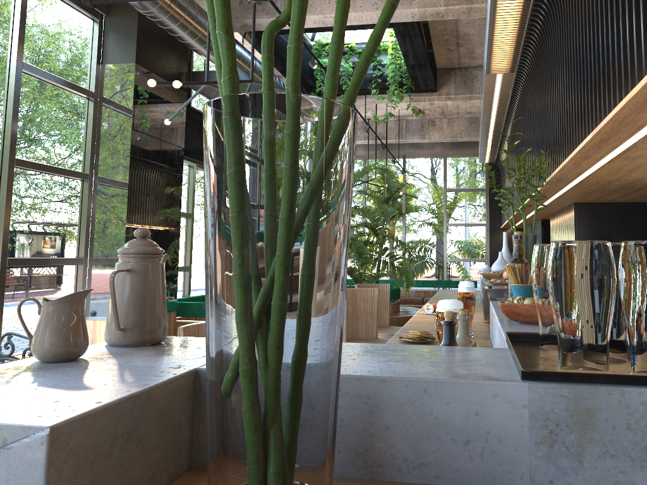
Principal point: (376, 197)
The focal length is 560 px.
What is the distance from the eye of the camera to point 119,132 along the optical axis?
5536mm

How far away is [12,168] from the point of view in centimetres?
455

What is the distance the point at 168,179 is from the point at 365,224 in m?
3.84

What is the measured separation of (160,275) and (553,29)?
13.8 feet

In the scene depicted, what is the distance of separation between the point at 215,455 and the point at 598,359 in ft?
1.87

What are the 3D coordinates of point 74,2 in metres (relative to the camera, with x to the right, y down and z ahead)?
(-2.85, -1.84, 5.28)

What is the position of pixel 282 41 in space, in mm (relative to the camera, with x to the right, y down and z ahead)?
(-1230, -2036, 7302)

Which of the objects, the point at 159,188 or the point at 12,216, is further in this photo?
the point at 159,188

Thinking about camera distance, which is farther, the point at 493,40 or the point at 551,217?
the point at 551,217

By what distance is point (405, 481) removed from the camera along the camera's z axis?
83cm

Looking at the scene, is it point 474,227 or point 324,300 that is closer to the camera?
point 324,300

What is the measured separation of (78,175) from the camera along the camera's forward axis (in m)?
5.32

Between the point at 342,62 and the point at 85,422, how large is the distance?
8.56 meters

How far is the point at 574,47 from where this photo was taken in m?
3.73

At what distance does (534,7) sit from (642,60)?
266cm

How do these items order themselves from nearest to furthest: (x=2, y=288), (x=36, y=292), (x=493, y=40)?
1. (x=493, y=40)
2. (x=2, y=288)
3. (x=36, y=292)

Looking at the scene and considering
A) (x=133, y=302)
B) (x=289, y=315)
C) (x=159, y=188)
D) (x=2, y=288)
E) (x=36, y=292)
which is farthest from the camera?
(x=159, y=188)

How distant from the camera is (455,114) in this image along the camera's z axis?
39.8 feet

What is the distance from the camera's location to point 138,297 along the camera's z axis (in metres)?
1.10

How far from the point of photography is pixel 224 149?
2.16 feet

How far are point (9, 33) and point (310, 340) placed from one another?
5163 mm

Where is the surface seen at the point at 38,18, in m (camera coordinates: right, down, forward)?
(-2.97, -1.57, 4.92)
